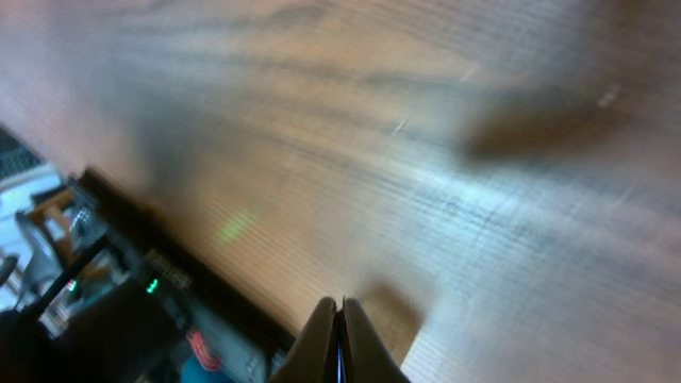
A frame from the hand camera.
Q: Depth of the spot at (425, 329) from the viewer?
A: The spot at (425, 329) sits about 15.8 centimetres away.
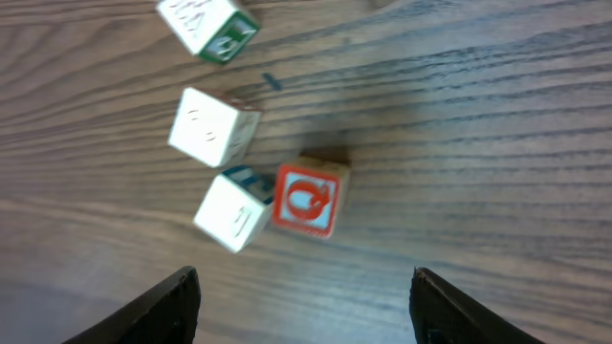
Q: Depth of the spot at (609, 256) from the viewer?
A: The spot at (609, 256) sits about 14.0 centimetres away.
